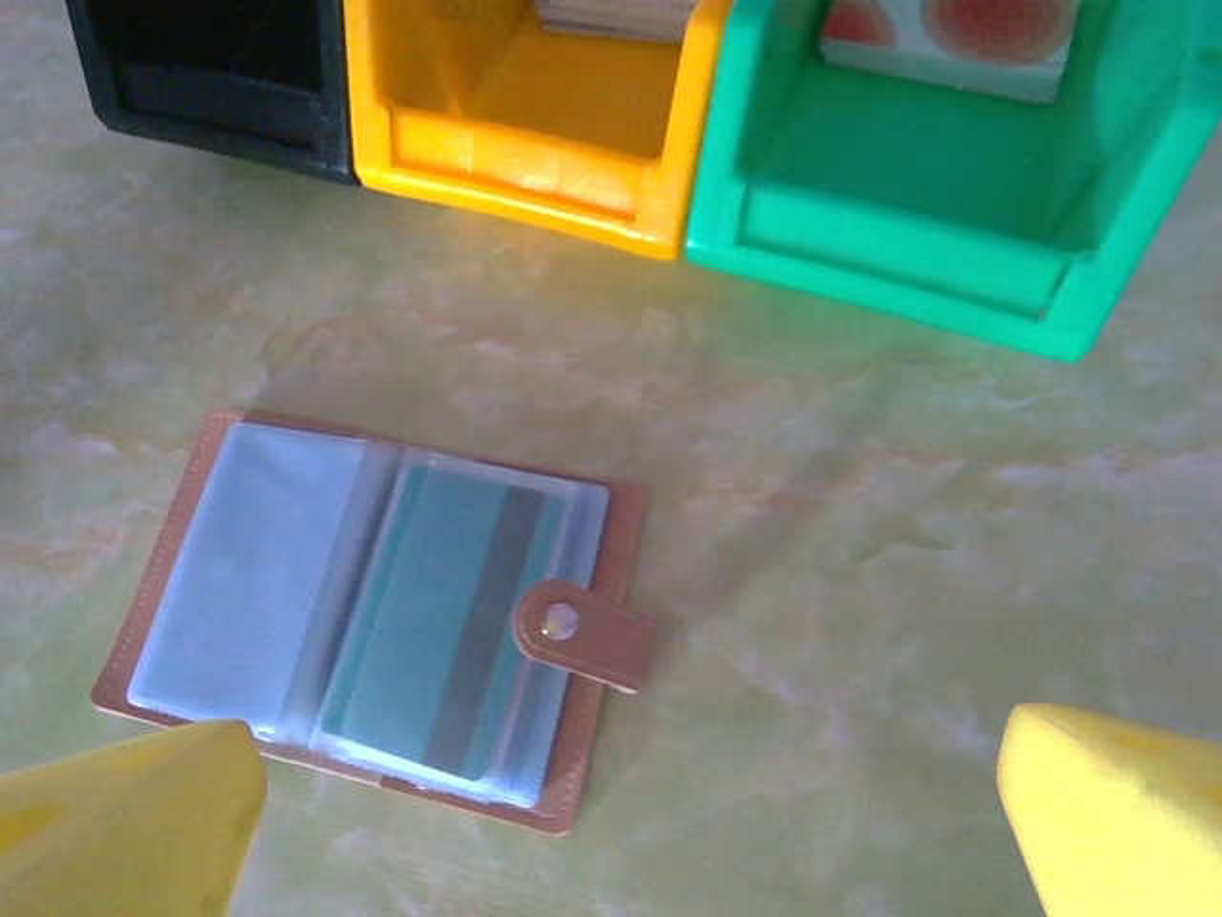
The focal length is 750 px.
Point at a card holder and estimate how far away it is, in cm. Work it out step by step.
Position in the image: (373, 621)
Endpoints: (345, 773), (430, 452)
Apparent span = sqrt((430 - 345)^2 + (773 - 452)^2) = 332 px
Real span ≈ 10.1 cm
Depth = focal length * real span / apparent span = 750 * 10.1 / 332 = 22.8 cm
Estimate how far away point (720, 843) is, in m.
0.204
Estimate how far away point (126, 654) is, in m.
0.240
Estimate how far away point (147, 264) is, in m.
0.299
